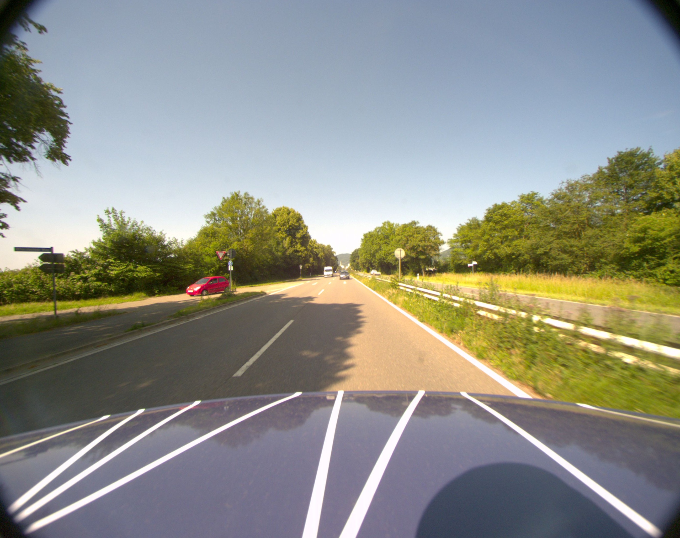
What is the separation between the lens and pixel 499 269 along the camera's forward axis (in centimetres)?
3871

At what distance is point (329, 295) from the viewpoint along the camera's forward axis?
52.2ft

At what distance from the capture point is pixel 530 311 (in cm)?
948

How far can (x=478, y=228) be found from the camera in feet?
151

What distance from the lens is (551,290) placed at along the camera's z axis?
16.0 meters

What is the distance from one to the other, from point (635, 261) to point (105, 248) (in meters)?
43.1

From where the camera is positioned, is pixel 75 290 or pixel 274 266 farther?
pixel 274 266

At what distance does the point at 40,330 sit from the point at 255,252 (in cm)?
2889

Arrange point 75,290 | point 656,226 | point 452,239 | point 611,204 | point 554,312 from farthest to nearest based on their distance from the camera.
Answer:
1. point 452,239
2. point 611,204
3. point 656,226
4. point 75,290
5. point 554,312

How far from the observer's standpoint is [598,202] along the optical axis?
22.7 metres

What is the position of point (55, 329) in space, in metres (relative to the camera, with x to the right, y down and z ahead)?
(-9.48, 1.90, 7.93)

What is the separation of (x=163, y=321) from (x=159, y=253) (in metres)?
16.1

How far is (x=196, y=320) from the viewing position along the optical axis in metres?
9.01

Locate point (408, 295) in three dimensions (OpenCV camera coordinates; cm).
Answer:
(316, 111, 1123)

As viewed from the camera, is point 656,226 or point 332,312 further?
point 656,226

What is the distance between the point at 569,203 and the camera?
26.2 metres

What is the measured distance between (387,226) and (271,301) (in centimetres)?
6887

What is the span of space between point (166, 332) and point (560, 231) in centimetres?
3376

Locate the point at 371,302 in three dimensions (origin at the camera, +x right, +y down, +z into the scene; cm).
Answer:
(147, 154, 1181)

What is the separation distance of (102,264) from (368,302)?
21131mm

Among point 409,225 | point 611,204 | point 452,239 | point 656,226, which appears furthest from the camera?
point 409,225

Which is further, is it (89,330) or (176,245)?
(176,245)

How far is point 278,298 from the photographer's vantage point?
15303 mm
